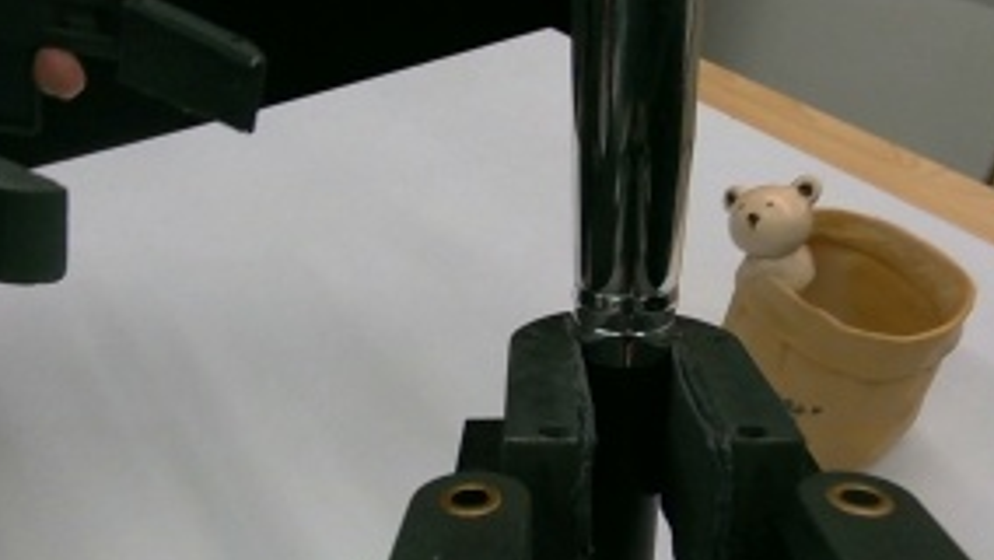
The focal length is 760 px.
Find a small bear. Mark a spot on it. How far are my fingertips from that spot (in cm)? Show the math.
Where the fingertips would meet: at (611, 377), depth: about 11.2 cm
Small bear: at (768, 208), depth: about 24.9 cm
Ahead = object depth - fingertip depth = 24.9 - 11.2 = 13.7 cm
Right of the fingertips: about 6.2 cm
Down from the fingertips: about -4.7 cm
Straight-line distance = sqrt(ahead^2 + right^2 + down^2) = sqrt(13.7^2 + 6.2^2 + (-4.7)^2) = 15.8 cm
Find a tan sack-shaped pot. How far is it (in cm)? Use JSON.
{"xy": [848, 341], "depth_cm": 24.2}
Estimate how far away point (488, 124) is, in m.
0.508
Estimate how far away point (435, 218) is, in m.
0.421
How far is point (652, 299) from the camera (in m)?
0.092
